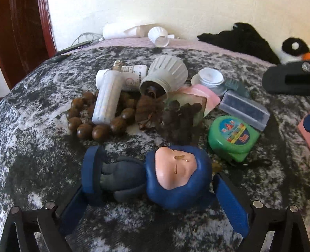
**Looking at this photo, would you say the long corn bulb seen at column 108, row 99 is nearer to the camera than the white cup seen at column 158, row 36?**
Yes

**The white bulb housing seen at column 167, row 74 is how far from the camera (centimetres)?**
17.1 centimetres

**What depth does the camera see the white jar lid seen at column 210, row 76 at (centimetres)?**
20.8 centimetres

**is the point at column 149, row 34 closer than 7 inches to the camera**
No

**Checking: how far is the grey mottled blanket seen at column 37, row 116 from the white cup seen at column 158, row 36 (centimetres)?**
35.9 centimetres

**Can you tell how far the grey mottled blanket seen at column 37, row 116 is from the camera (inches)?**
6.6 inches

